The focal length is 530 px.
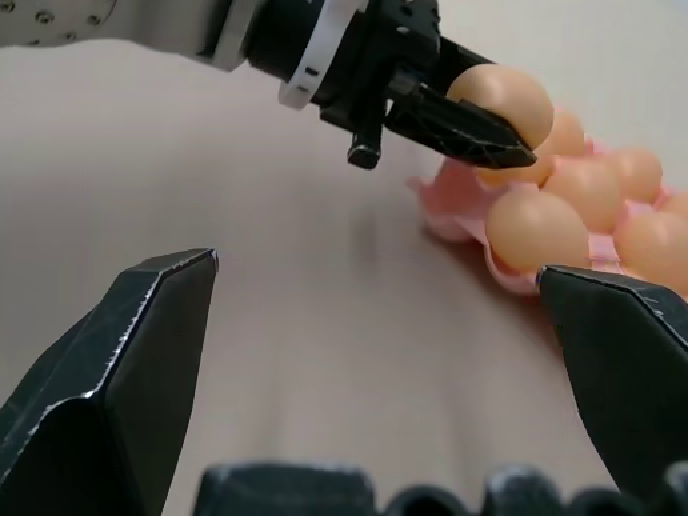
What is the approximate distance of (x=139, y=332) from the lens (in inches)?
2.59

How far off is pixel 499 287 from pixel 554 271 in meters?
0.179

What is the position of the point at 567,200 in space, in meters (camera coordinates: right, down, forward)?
(0.117, -0.030, 0.274)

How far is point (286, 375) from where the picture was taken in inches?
8.78

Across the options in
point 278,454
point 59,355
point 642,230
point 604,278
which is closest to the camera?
point 59,355

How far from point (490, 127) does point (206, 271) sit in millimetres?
187

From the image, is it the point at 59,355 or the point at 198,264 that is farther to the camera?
the point at 198,264

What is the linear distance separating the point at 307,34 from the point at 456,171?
4.66 inches

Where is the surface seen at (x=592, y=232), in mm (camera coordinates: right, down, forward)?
(132, -13, 277)

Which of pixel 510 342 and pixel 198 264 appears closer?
pixel 198 264

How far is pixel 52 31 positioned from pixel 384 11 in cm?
12.6

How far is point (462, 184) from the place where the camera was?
288 millimetres

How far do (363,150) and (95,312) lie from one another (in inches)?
6.89

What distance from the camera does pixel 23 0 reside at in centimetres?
17.7

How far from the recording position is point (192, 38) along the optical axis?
211 mm

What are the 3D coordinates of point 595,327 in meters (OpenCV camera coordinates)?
(0.040, 0.011, 0.085)

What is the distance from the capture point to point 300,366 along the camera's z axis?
227 mm

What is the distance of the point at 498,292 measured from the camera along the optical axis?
0.889ft

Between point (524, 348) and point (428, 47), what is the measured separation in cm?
14.5

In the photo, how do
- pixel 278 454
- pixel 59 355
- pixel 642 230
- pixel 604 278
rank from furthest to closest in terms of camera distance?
1. pixel 642 230
2. pixel 278 454
3. pixel 604 278
4. pixel 59 355

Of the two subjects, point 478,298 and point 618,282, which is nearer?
point 618,282

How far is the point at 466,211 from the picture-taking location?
28.5 cm

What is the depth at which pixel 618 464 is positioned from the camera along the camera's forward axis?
7.9 centimetres
